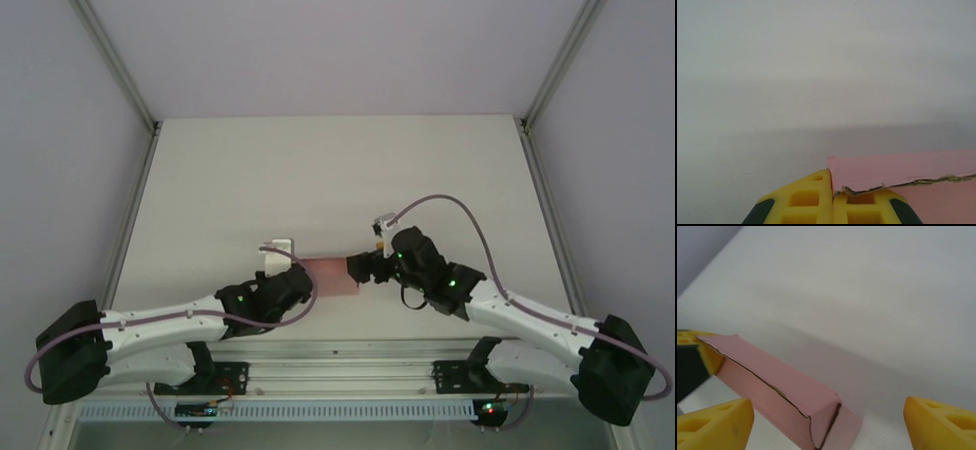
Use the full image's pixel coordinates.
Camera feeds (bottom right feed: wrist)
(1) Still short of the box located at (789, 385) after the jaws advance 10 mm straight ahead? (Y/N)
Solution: Y
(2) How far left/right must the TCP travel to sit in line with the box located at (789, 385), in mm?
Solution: 26 to the left
